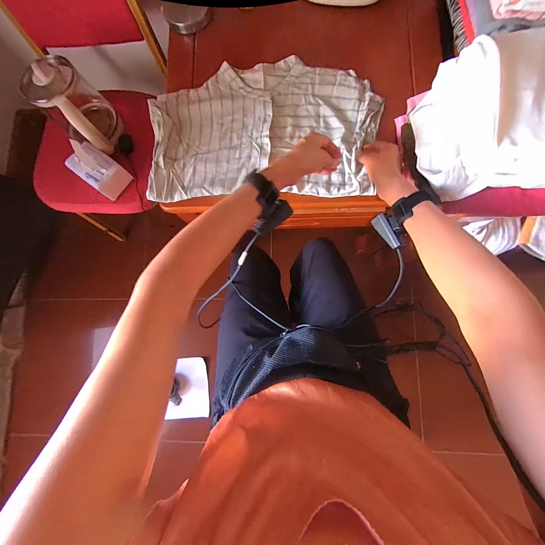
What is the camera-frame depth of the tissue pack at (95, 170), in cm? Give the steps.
Opposite edges: (68, 139), (129, 184)
True size across the view ≈ 21.1 cm
Apparent size = √((129 − 68)² + (184 − 139)²) = 76 px
Focal length ≈ 250 px
Distance = focal length × true size ÷ apparent size = 250 × 21.1 ÷ 76 = 69.4 cm
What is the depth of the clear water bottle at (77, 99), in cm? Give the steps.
Opposite edges: (29, 65), (118, 140)
True size across the view ≈ 30.9 cm
Apparent size = √((118 − 29)² + (140 − 65)²) = 116 px
Distance = focal length × true size ÷ apparent size = 250 × 30.9 ÷ 116 = 66.6 cm
